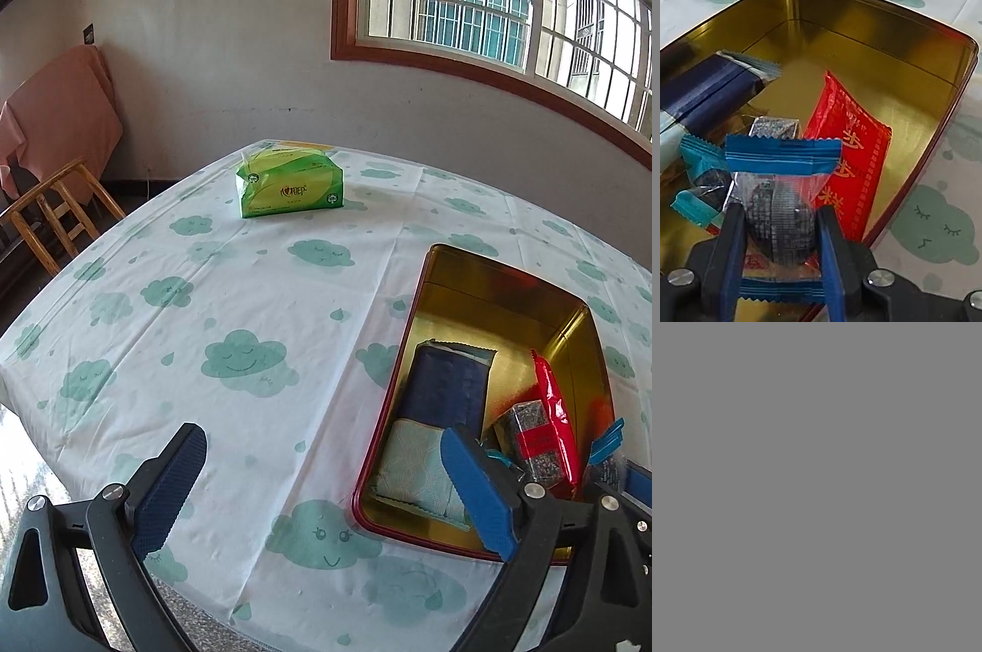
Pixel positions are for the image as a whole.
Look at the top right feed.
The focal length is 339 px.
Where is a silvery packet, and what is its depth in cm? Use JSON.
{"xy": [775, 124], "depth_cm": 18.4}
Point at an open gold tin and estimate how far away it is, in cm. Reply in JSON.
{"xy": [840, 39], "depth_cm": 28.8}
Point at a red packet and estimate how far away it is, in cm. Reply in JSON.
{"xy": [852, 149], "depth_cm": 18.1}
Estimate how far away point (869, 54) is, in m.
0.275
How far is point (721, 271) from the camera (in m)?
0.082
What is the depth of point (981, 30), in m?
0.294
